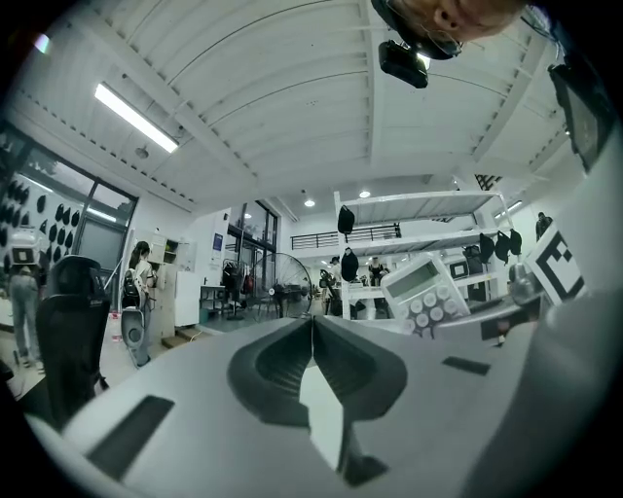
Tell me the distance from the camera to the spot at pixel (283, 127).
A: 1.48 m
B: 2.43 m
A: 1.48 m
Tell me the distance from the camera to the spot at pixel (412, 247).
A: 1.37 m
B: 2.17 m
C: 0.86 m
A: 1.37 m
Tell me the distance from the camera to the spot at pixel (375, 206).
A: 2.22 m
B: 0.88 m
C: 1.40 m
D: 3.53 m
C: 1.40 m
Tell me the distance from the camera to the spot at pixel (238, 166).
A: 0.97 m
B: 1.88 m
B: 1.88 m
Tell me the distance from the camera to the spot at pixel (201, 261).
A: 1.51 m
B: 3.00 m
C: 0.76 m
D: 0.39 m
B: 3.00 m
Tell me the distance from the camera to the spot at pixel (203, 263).
A: 3.05 m
B: 8.77 m
C: 4.34 m
D: 6.17 m
A: 3.05 m
